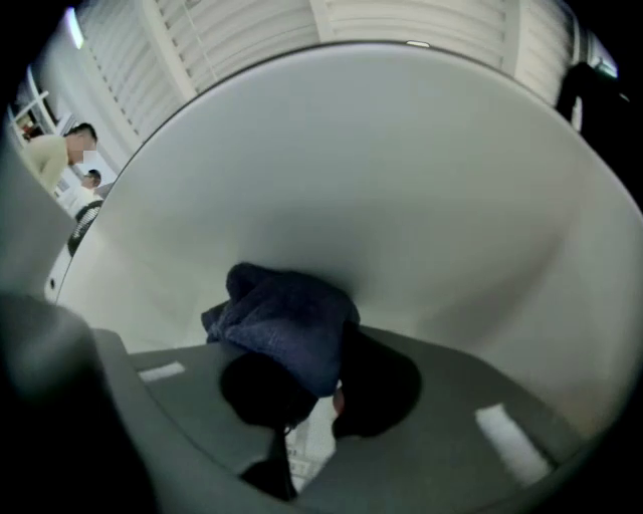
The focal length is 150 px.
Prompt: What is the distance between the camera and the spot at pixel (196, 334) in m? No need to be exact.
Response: 0.18

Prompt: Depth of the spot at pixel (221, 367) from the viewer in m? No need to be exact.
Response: 0.04

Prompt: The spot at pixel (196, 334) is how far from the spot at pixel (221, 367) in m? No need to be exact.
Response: 0.24

